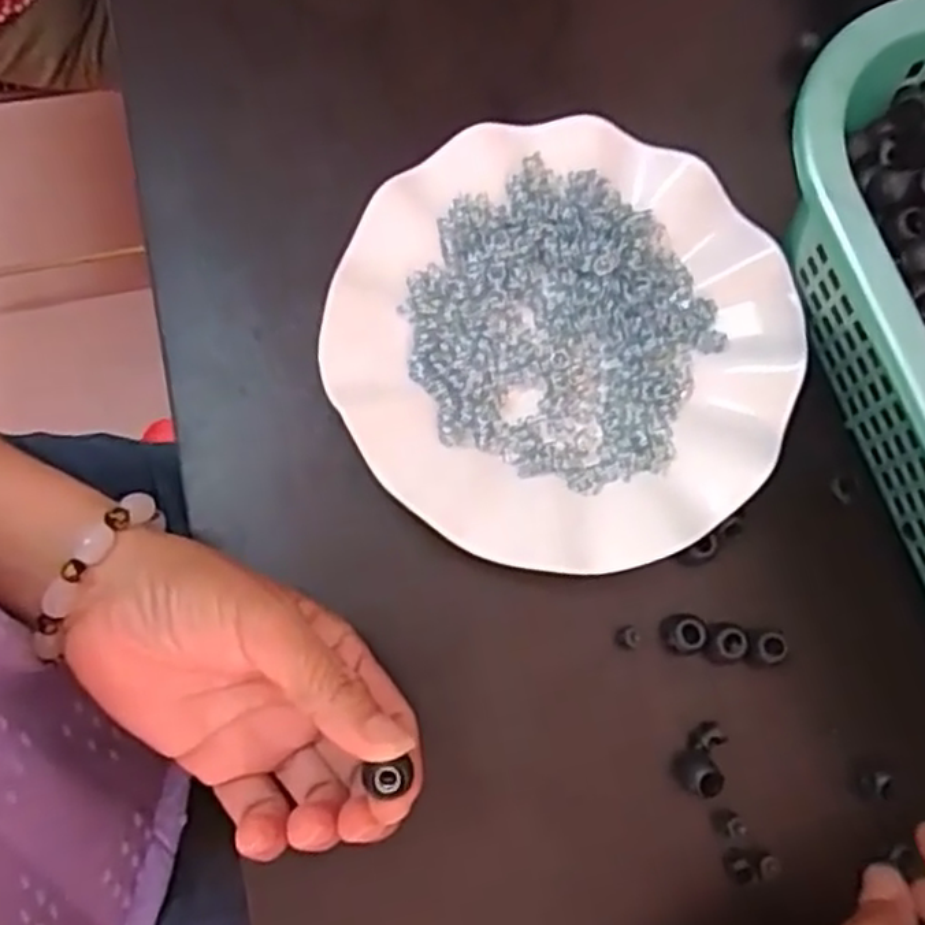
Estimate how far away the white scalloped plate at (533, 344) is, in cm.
36.8
